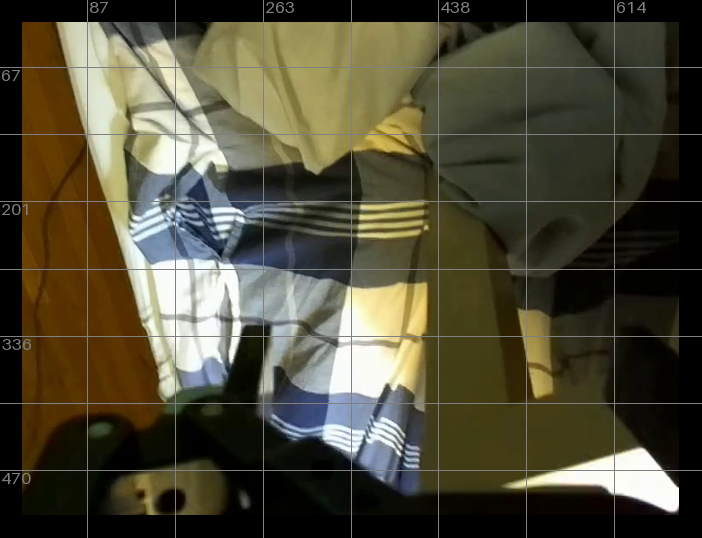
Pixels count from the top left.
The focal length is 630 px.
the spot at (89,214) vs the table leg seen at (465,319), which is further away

The spot at (89,214).

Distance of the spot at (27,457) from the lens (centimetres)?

230.0 cm.

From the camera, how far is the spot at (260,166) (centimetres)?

71.9 cm.

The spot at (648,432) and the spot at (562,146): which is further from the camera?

The spot at (562,146).

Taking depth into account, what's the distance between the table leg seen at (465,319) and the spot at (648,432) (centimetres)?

29.0 cm.

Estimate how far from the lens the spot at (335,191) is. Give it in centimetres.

71.2 cm.

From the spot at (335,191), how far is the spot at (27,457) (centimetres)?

215.5 cm.

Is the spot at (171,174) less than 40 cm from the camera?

No.

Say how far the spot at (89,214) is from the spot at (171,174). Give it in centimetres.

110.3 cm.

